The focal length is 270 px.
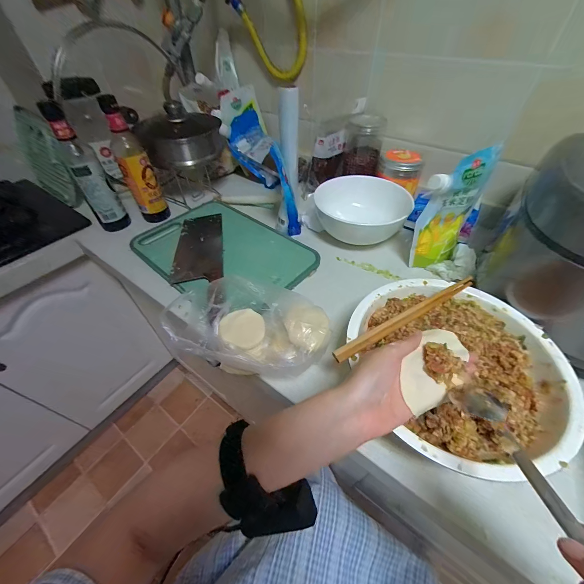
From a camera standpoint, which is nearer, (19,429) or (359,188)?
(359,188)

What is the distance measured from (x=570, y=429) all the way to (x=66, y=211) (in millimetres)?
1038

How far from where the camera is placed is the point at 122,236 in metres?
0.644

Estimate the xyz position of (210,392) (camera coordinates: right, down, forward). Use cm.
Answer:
(-35.5, 44.1, 116.8)

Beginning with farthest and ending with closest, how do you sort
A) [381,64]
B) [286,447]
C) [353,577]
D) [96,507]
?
[96,507] → [381,64] → [353,577] → [286,447]

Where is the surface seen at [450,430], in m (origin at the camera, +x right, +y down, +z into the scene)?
(0.172, 0.150, 0.289)

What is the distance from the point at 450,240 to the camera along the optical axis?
1.684ft

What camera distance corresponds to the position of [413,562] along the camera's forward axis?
0.441m

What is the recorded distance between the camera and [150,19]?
81.6cm

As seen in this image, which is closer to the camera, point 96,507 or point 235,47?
point 235,47

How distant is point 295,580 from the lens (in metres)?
0.399

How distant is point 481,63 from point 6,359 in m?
1.187

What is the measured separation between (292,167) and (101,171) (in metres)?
0.399

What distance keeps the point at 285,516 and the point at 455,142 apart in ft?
2.373

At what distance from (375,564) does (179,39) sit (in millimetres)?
1202

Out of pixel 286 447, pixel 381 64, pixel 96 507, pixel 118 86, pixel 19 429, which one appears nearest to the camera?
pixel 286 447

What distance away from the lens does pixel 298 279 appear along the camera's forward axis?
0.504 meters

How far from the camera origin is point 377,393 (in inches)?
8.98

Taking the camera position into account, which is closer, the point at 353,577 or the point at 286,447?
the point at 286,447

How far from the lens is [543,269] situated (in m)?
0.346

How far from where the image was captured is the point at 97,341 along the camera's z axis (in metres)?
0.780

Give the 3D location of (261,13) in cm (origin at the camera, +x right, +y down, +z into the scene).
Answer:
(-7.4, -67.8, 65.0)

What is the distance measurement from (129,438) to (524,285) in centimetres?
124.7
